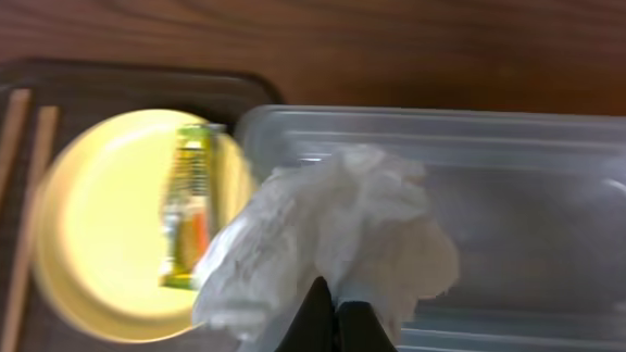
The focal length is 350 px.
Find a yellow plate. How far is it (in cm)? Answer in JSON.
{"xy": [100, 242], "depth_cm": 30.0}
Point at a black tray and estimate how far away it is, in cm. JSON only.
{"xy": [96, 91], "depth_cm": 32.5}
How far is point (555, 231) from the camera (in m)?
0.284
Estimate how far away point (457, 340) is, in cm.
27.3
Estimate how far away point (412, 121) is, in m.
0.208
